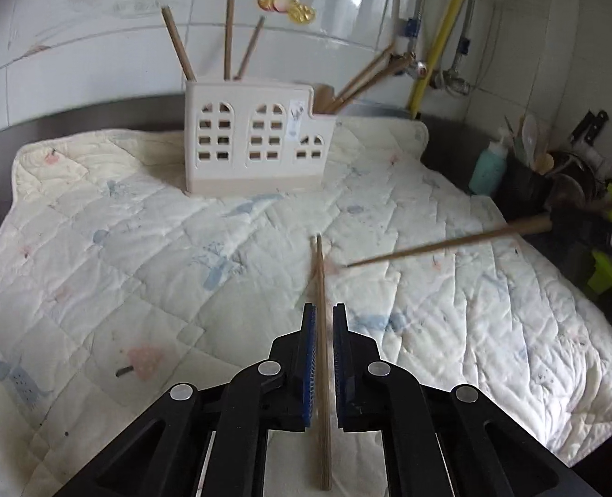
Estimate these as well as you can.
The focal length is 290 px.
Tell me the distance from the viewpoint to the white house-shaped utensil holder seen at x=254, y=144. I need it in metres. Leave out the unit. 0.318
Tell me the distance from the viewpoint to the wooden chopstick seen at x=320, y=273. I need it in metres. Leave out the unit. 0.253
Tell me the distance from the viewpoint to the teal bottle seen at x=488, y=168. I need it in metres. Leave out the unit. 0.488
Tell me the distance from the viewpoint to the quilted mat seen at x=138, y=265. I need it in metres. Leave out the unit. 0.227
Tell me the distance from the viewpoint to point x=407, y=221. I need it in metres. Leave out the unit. 0.360
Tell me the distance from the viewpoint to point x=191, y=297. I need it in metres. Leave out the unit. 0.212
